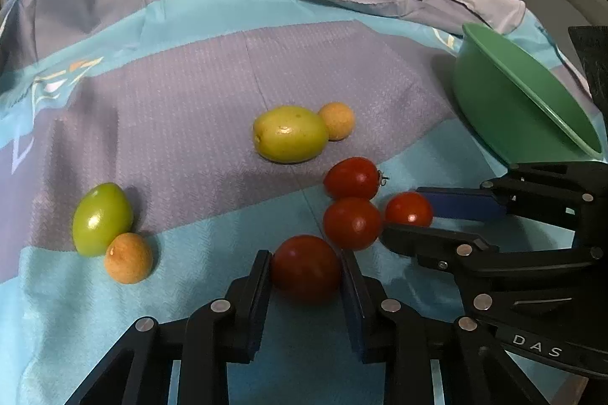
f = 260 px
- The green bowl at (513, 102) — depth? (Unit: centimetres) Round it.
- 14 centimetres
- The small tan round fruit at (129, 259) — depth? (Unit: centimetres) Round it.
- 10 centimetres
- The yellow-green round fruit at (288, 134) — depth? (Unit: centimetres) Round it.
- 14 centimetres
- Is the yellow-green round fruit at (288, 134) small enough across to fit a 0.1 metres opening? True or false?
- True
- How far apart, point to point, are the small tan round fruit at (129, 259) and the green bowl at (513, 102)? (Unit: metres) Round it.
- 0.27 metres
